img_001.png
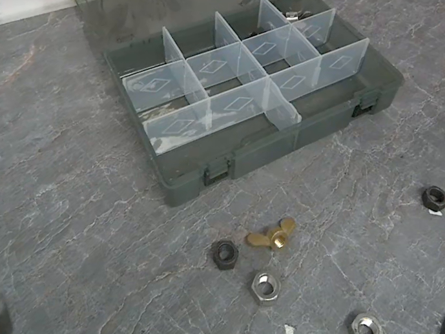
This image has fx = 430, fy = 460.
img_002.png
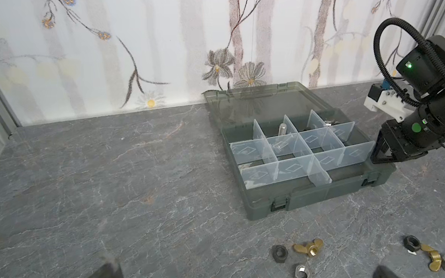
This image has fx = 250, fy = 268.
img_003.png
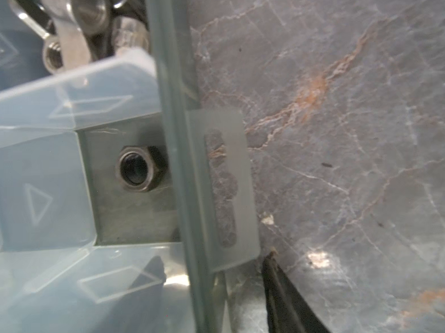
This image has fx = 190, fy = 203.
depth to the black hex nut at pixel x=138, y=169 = 10.0 cm.
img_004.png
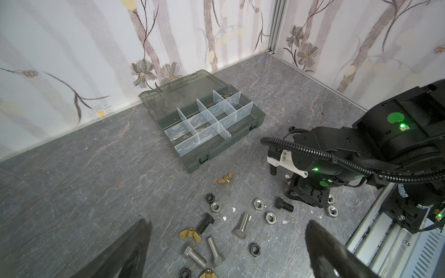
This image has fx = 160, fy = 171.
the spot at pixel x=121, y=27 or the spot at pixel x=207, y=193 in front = The spot at pixel x=207, y=193.
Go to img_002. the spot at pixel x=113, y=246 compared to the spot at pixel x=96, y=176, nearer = The spot at pixel x=113, y=246.
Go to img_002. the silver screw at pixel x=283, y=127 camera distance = 56.0 cm.
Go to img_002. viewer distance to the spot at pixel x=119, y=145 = 57.0 cm.
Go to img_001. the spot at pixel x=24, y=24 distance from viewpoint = 58.7 cm.
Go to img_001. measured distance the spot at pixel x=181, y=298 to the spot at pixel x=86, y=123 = 21.6 cm.
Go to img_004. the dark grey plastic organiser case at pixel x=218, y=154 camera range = 47.3 cm.
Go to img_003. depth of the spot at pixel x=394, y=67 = 8.5 cm.
